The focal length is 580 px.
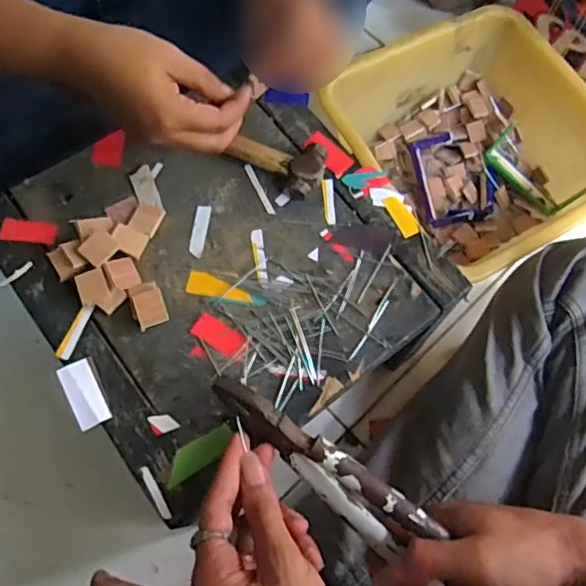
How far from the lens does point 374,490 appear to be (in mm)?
370

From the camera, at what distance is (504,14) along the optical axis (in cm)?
61.3

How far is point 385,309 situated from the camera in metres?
0.426

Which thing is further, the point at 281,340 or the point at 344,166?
the point at 344,166

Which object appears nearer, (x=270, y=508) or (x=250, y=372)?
(x=270, y=508)

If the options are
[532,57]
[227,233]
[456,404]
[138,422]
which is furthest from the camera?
[532,57]

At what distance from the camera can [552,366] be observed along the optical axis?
0.483 meters

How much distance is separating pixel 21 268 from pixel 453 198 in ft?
1.530

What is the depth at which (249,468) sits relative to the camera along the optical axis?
1.217 ft

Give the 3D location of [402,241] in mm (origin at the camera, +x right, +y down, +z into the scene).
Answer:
(86, -40, 447)

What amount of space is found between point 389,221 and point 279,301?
10.9 cm

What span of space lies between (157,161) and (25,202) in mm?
103

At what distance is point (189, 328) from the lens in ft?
1.374

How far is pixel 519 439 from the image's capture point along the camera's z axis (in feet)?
1.591

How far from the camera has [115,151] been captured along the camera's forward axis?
0.462 metres

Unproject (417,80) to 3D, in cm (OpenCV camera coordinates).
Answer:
(14.7, -25.2, 66.4)

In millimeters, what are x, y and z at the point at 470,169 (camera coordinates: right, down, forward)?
(214, -148, 677)

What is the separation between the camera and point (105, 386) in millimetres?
405

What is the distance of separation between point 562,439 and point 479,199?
0.307 m

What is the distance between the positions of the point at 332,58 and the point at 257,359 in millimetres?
353

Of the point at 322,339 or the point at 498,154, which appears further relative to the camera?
the point at 498,154

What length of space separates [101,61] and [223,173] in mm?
124

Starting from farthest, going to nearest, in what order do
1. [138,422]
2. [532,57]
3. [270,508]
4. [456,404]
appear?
[532,57], [456,404], [138,422], [270,508]
